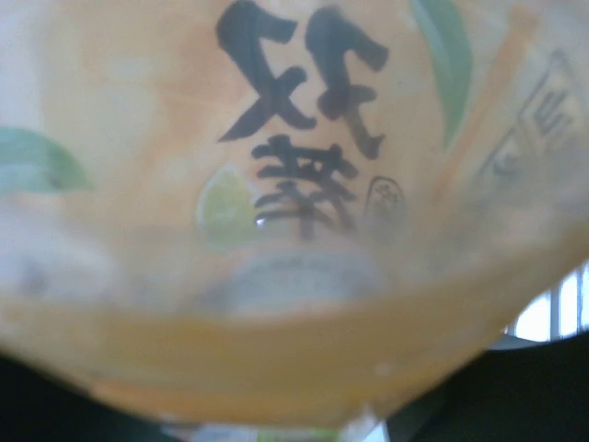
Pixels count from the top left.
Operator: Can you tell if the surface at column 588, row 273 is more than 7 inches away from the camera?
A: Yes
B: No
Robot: A
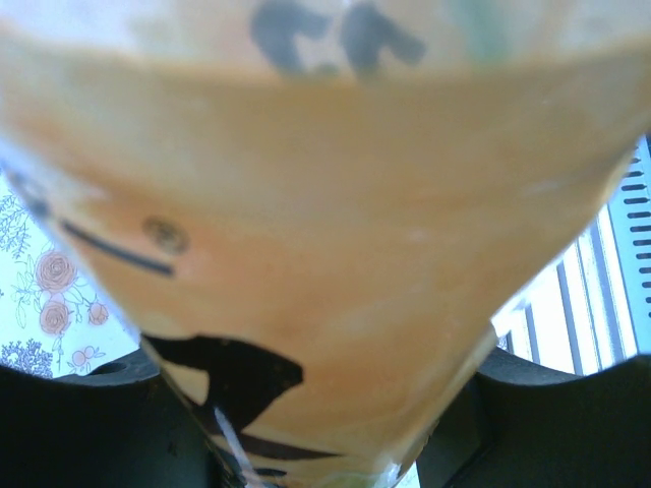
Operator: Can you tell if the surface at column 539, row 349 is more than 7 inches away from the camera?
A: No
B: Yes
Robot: B
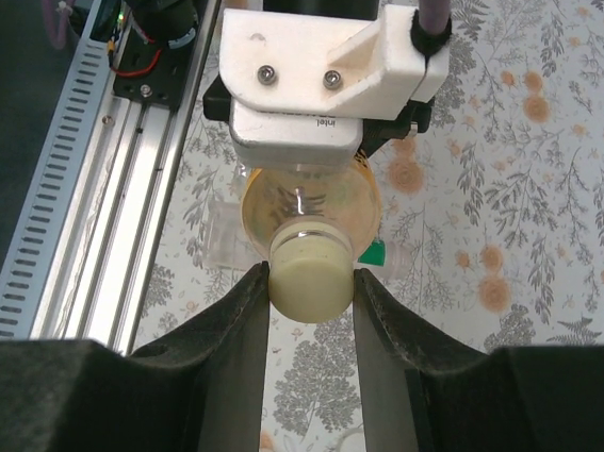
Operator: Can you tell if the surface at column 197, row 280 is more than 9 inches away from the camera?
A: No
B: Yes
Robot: B
